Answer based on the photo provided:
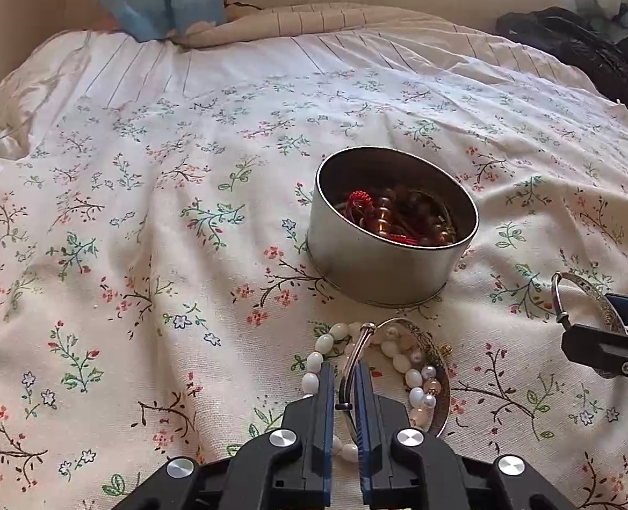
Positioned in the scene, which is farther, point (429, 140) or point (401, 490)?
point (429, 140)

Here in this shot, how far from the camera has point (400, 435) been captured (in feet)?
0.236

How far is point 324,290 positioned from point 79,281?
172 millimetres

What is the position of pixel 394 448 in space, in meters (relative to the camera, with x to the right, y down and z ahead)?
(0.019, 0.047, 0.069)

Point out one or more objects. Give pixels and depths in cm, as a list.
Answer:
- beads (404,365): 15.4 cm
- tin (390,268): 16.4 cm

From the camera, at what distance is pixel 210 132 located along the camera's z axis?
0.331 m

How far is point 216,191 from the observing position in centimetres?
24.7

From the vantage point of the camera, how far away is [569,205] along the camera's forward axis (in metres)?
0.214

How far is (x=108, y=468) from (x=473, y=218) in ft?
0.769

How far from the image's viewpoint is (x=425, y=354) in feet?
0.518

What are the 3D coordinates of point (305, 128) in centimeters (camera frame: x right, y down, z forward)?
(-1.0, -12.6, 31.1)

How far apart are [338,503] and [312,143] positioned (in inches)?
10.94

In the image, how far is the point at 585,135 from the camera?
1.079 feet

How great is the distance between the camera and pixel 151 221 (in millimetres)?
215

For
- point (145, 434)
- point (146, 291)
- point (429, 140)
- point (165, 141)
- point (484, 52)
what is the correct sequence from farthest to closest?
point (484, 52) → point (165, 141) → point (429, 140) → point (146, 291) → point (145, 434)

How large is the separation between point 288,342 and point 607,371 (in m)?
0.153

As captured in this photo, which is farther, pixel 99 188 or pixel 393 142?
pixel 393 142

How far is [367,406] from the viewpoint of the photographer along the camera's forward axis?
0.290 ft
